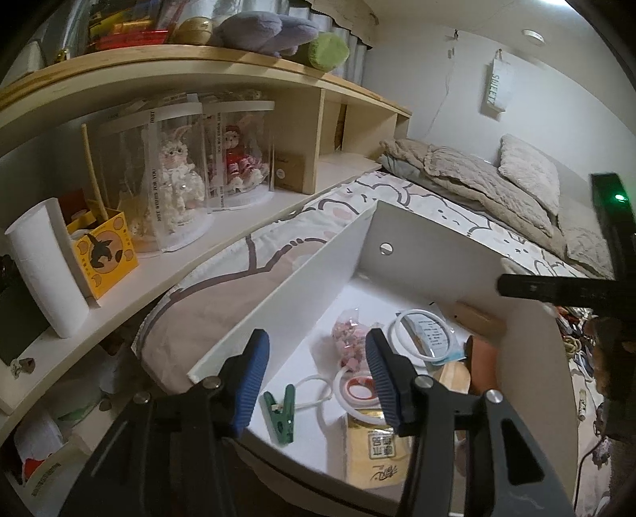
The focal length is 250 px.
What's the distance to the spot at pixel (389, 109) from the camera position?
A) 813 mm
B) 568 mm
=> A) 813 mm
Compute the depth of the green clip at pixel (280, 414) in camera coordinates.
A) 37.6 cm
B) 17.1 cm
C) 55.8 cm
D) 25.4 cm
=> B) 17.1 cm
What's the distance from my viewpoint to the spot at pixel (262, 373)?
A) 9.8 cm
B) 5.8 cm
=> A) 9.8 cm
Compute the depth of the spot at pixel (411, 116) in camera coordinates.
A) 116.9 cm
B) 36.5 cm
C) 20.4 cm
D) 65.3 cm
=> A) 116.9 cm
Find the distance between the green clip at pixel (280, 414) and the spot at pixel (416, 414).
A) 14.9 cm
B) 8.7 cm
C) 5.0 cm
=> A) 14.9 cm
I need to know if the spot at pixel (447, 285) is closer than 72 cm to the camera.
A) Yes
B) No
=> A) Yes
